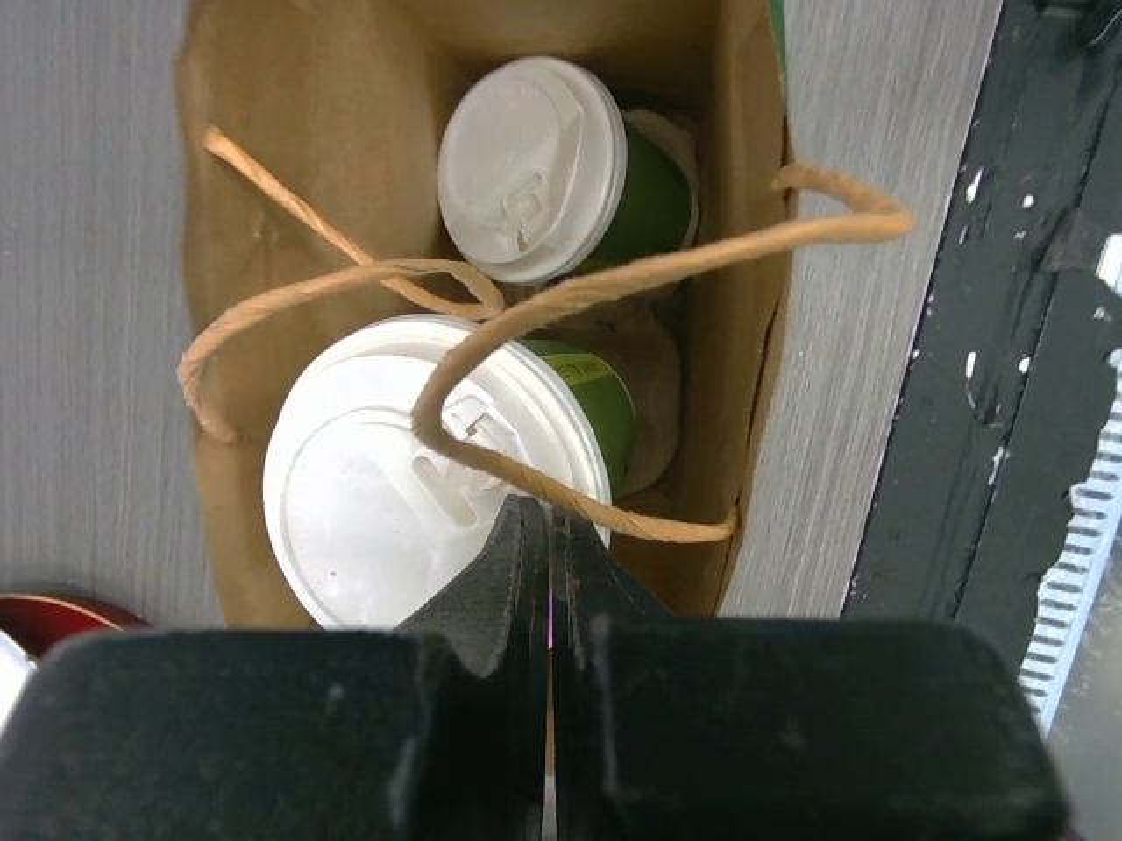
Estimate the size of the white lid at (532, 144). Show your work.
True size ≈ 8.5 cm
Edges: (532, 58), (532, 281)
Size in pixels = 281 - 58 = 223 px
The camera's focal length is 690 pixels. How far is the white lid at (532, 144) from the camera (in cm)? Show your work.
Distance from the camera = focal length · true size / size in pixels = 690 · 8.5 / 223 = 26.3 cm
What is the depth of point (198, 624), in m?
0.494
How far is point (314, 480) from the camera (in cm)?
16.5
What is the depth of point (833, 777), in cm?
3.0
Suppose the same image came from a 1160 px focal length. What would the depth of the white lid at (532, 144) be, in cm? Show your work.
Distance from the camera = focal length · true size / size in pixels = 1160 · 8.5 / 223 = 44.2 cm
